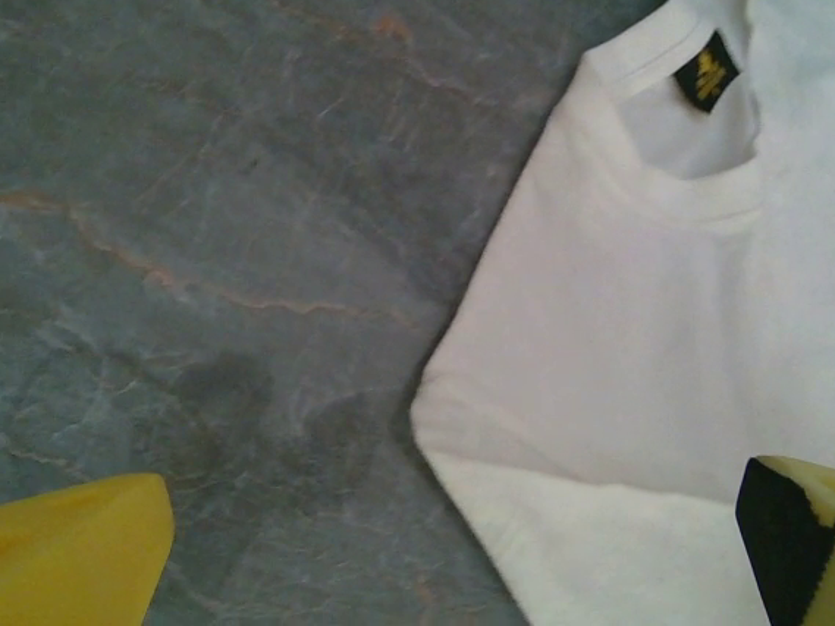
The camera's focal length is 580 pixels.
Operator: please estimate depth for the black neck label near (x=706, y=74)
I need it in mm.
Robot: 318 mm
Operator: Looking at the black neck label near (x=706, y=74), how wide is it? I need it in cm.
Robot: 2.6 cm
